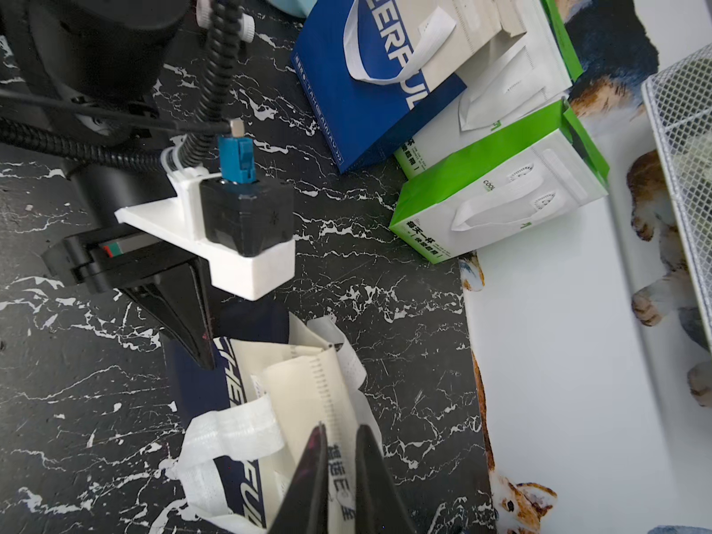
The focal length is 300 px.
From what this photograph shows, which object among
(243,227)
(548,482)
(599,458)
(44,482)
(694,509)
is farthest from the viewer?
(548,482)

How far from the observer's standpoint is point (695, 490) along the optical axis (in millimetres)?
381

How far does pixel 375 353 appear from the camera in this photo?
460 millimetres

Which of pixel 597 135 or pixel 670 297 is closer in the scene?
pixel 670 297

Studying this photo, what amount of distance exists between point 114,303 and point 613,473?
0.68m

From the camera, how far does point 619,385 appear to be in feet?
1.44

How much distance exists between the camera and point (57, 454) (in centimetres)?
25.5

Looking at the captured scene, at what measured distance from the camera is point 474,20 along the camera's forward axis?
30.2 centimetres

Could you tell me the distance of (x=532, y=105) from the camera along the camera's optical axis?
0.41 meters

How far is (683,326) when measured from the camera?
0.39m

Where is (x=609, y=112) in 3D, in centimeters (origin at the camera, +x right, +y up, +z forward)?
(37.4, 21.3, 46.0)

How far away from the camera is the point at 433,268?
0.57m

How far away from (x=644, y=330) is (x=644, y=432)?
0.13m

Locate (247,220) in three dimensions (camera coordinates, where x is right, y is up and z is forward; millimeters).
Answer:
(-42, 17, 113)

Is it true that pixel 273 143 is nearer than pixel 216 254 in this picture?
No

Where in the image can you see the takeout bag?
[294,383]

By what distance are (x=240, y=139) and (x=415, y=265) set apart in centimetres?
45.5

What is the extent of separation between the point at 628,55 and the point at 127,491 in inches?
31.36
